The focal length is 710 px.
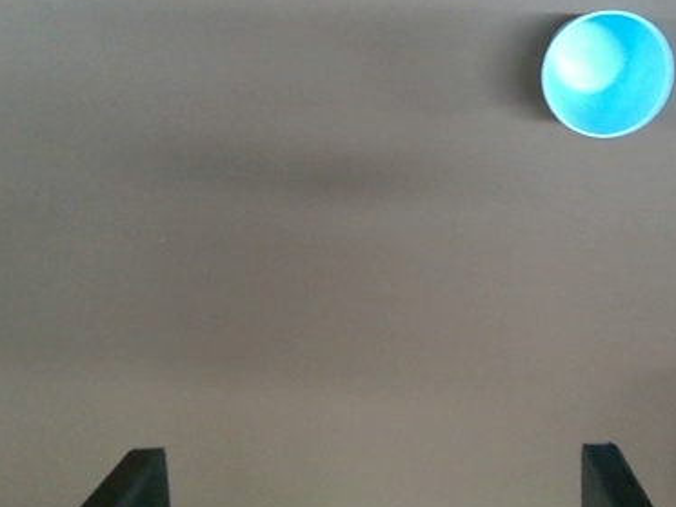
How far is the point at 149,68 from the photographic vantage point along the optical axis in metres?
0.532

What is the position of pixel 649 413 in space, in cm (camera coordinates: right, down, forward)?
(26.0, 13.4, 57.1)

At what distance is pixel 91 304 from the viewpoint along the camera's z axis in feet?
2.070

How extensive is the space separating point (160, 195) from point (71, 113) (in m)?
0.090

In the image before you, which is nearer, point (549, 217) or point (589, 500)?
point (589, 500)

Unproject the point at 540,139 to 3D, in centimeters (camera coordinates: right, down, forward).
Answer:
(14.7, -8.3, 49.5)

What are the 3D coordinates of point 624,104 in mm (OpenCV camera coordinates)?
(187, -97, 436)

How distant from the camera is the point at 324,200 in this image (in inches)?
21.59

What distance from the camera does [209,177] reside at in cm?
55.9

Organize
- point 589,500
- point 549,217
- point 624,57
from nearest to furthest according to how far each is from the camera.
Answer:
point 589,500
point 624,57
point 549,217

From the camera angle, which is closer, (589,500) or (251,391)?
(589,500)

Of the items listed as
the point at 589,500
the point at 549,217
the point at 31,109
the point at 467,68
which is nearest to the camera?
the point at 589,500

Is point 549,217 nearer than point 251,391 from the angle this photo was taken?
Yes

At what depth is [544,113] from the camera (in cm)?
48.7

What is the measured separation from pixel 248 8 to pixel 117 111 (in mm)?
134

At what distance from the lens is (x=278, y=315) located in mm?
599

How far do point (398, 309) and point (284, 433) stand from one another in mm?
166

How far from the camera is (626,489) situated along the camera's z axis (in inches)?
4.90

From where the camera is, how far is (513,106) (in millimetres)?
489

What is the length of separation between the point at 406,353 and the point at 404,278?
0.227ft

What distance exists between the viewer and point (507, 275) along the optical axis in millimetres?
545

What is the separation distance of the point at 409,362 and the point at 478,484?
138 millimetres

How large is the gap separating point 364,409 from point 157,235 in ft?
0.748
